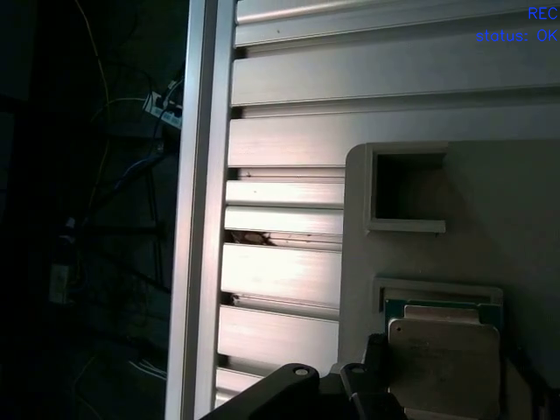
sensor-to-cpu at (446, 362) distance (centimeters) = 14.3
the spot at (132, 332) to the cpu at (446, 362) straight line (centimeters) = 129.9
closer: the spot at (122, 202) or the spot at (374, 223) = spot at (374, 223)
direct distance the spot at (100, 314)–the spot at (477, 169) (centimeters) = 139.0
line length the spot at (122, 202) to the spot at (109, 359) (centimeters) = 58.2
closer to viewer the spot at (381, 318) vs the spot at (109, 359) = spot at (381, 318)
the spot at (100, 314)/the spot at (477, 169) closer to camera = spot at (477, 169)
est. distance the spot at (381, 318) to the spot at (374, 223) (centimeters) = 5.3
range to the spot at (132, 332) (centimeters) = 123.9
